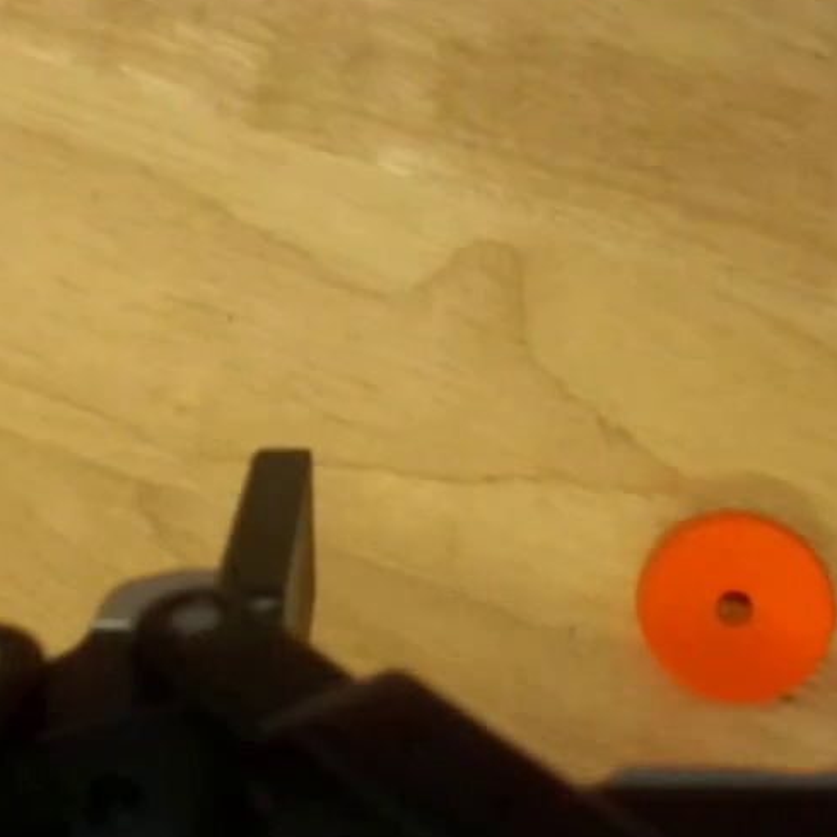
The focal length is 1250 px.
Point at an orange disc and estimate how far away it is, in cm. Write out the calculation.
Position in the image: (735, 602)
Opposite edges: (652, 551), (819, 662)
Span in pixels = √((819 − 652)² + (662 − 551)²) = 201 px
Real span ≈ 3.7 cm
Depth = focal length × real span / span in pixels = 1250 × 3.7 / 201 = 23.0 cm
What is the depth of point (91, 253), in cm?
26.5
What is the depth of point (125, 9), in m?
0.264
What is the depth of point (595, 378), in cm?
25.1
